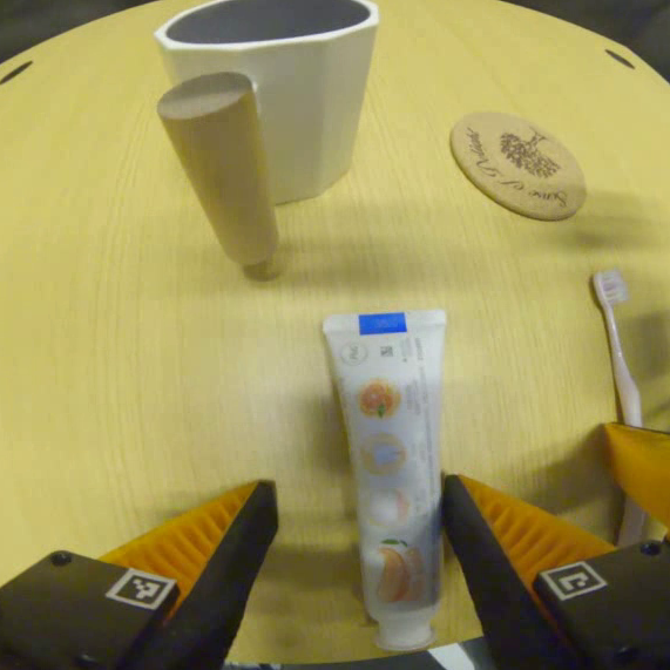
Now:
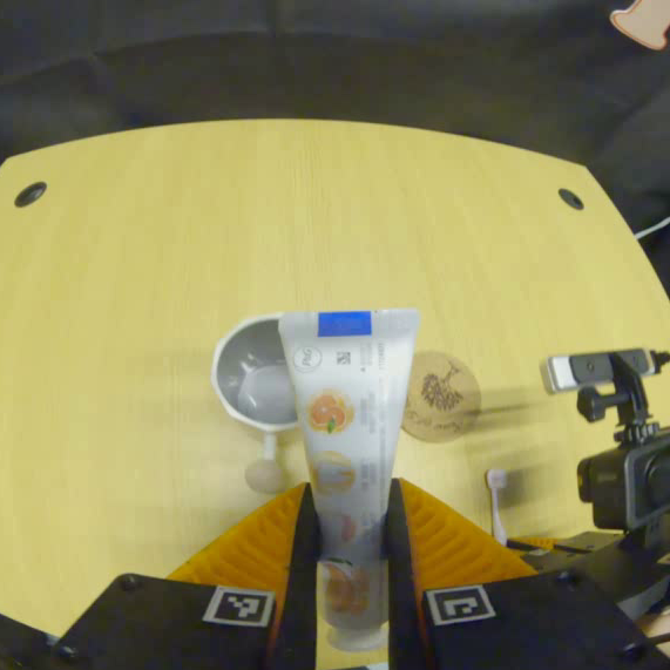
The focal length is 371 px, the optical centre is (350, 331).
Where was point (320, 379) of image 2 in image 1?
moved
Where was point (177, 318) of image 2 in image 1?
[156, 114]
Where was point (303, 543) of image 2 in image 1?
on the gripper
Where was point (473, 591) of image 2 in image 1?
on the gripper
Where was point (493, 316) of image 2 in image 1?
[573, 117]
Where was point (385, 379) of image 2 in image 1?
moved
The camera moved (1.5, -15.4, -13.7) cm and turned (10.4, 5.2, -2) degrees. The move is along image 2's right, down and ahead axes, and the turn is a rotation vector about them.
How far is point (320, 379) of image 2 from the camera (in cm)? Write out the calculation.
Match in image 1: it moved, so can't triangulate
Depth by eye: about 9.6 cm
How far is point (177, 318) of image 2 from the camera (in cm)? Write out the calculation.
Match in image 1: (156, 114)
Lens distortion: too large to triangulate
Depth by eye: about 38.6 cm
